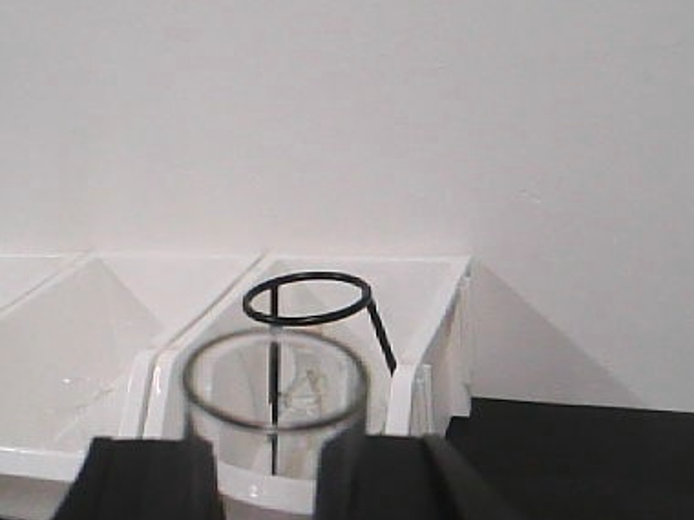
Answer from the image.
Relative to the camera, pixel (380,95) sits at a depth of 63.6 centimetres.
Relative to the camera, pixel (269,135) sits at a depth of 66.8 centimetres.
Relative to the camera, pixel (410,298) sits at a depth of 65.1 centimetres.
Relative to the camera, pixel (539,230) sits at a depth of 63.9 centimetres.
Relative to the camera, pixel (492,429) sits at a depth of 64.7 centimetres.
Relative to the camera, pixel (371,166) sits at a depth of 65.5 centimetres.
